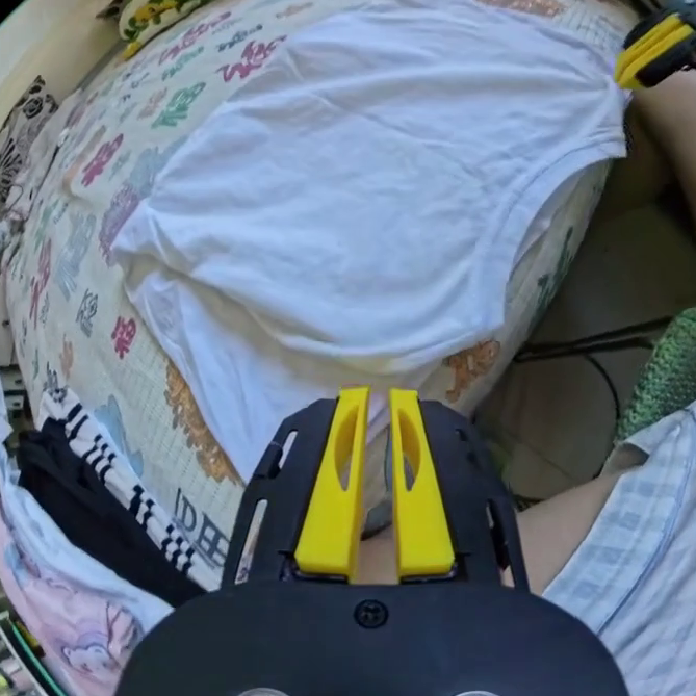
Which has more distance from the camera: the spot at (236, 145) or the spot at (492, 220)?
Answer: spot at (236, 145)
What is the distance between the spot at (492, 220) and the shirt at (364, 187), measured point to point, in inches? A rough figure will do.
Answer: 4
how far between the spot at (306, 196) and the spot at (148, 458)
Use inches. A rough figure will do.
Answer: 13
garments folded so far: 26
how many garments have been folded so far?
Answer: 26 garments have been folded so far.
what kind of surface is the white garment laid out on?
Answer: it's on a pale fabric-covered surface printed with colorful cartoon-like designs.
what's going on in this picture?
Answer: a black gripper with yellow fingers is over a white garment spread out on a patterned surface, with other clothes piled nearby and a second yellow-tipped gripper at the top right.
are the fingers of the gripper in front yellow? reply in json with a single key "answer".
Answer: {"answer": "yes"}
